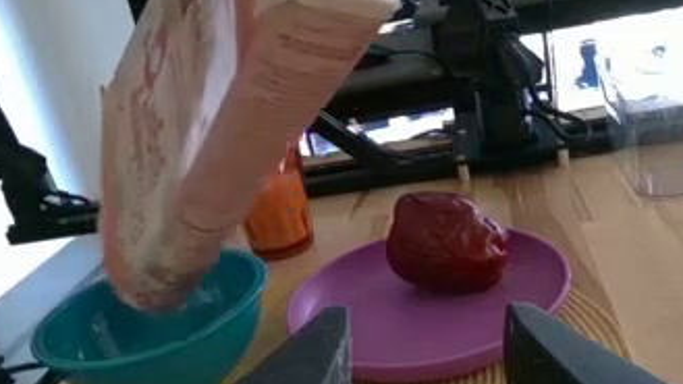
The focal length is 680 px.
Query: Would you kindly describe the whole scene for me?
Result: A wooden table holds a purple plate with a shiny red, fruit-like object on it, along with a teal bowl and an orange cup. A large, blurry pinkish object is in front of the bowl, and dark gripper fingers reach in from the bottom edge. Black equipment and a clear container can be seen farther back.
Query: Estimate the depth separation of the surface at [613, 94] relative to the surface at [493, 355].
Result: Around 260 mm deeper.
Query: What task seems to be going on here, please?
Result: The gripper seems to be handling or moving items around on a table.
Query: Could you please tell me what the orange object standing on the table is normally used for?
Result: It looks like a cup, which is normally used for holding drinks.
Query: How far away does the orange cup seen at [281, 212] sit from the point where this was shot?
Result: Around 636 mm.
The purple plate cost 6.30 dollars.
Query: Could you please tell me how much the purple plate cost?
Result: 6.30 dollars
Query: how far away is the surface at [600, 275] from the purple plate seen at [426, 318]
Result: About 136 mm apart.
